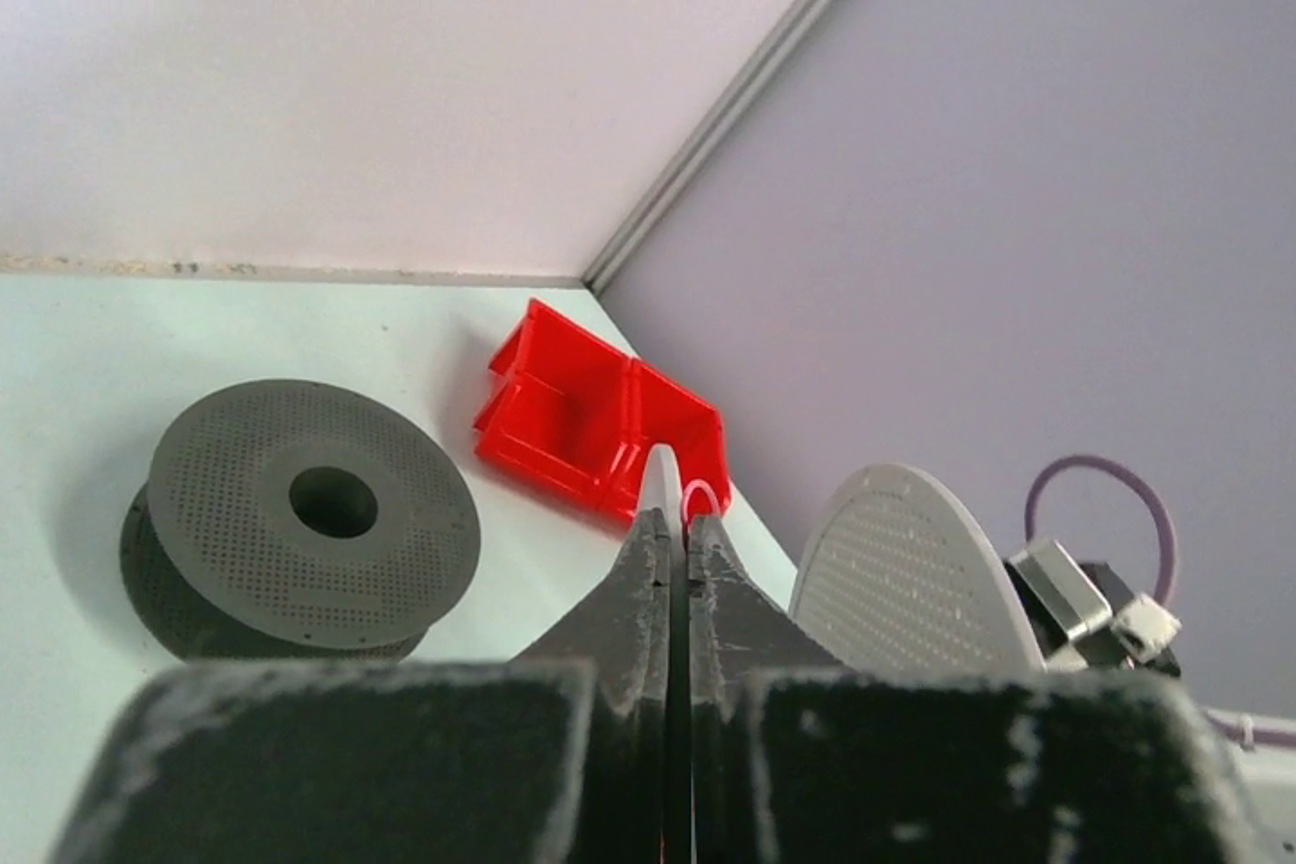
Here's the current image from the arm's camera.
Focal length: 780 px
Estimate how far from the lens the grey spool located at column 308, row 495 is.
Roughly 19.3 in.
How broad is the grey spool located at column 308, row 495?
Roughly 7.7 in.
